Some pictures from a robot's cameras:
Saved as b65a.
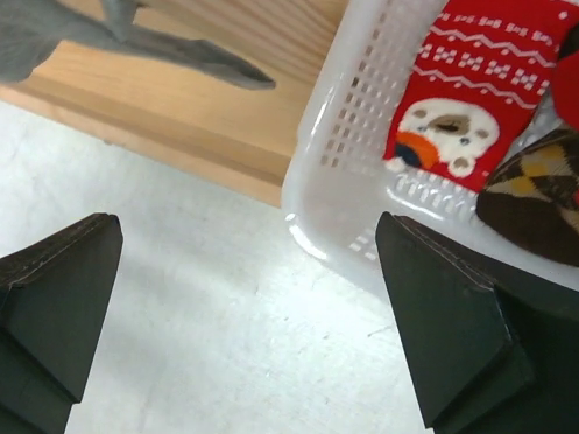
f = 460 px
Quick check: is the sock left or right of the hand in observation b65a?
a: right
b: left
a
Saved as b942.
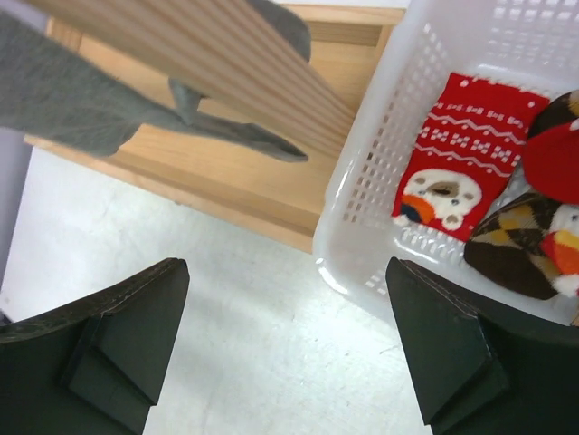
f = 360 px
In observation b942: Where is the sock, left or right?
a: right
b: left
a
